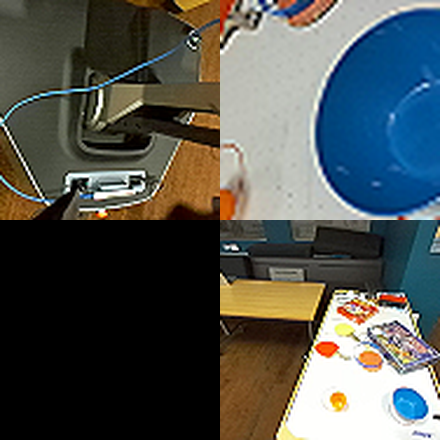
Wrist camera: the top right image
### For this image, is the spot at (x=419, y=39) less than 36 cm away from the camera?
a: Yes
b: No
a: Yes

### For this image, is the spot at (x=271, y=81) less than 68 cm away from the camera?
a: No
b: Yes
b: Yes

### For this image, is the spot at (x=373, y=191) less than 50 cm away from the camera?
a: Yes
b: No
a: Yes

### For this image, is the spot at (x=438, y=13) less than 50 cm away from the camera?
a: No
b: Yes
b: Yes

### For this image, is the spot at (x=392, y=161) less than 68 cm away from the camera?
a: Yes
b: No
a: Yes

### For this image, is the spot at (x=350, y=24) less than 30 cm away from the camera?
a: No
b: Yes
a: No

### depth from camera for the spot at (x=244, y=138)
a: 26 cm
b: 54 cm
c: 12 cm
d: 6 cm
b: 54 cm

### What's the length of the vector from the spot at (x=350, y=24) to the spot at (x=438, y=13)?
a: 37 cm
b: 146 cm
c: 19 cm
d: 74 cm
c: 19 cm

